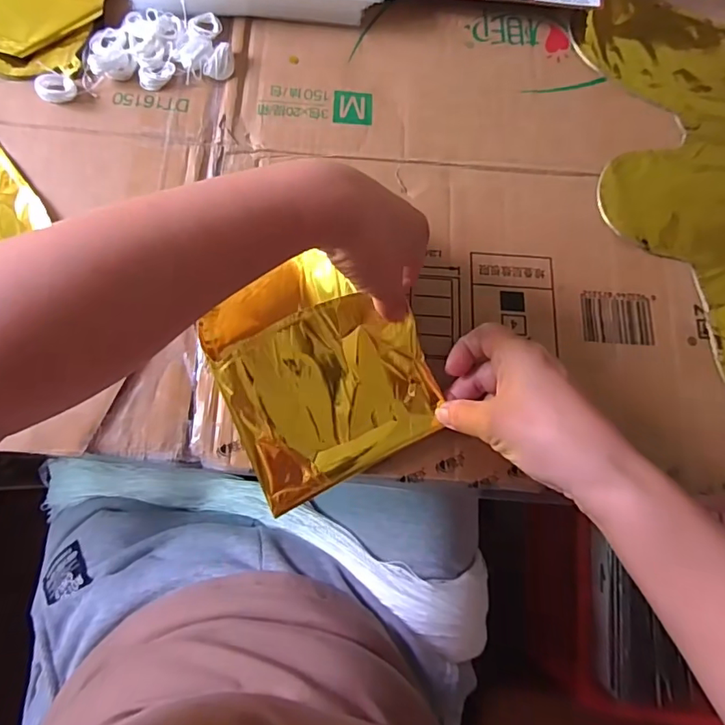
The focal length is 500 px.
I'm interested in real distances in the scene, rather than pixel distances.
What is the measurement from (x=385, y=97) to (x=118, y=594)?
0.469 m

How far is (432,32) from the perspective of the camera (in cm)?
42.7

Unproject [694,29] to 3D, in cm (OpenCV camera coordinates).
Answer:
(31.8, -32.3, 46.8)

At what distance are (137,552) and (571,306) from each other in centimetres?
43.3

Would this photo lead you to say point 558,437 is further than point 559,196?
No

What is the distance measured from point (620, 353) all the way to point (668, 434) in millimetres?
65

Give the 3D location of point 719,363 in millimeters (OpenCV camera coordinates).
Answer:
(271, -5, 418)

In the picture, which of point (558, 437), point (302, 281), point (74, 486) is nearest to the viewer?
point (558, 437)

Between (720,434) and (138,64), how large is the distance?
549 millimetres

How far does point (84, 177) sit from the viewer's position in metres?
0.364

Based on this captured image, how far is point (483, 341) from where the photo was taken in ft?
1.163

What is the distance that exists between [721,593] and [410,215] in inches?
9.54

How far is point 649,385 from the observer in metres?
0.411

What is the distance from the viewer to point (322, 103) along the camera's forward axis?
1.315 feet

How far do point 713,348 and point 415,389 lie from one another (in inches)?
9.49

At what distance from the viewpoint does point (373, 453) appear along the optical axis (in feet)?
1.209

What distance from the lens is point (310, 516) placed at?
0.491 metres

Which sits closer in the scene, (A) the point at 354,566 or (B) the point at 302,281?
(B) the point at 302,281

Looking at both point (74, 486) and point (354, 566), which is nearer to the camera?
point (354, 566)

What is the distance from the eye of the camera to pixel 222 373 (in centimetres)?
34.7

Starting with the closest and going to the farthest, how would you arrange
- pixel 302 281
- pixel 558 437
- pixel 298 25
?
1. pixel 558 437
2. pixel 302 281
3. pixel 298 25

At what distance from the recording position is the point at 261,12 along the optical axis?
15.83 inches

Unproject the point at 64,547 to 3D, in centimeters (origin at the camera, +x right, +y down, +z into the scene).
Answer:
(-29.0, 17.4, 49.3)
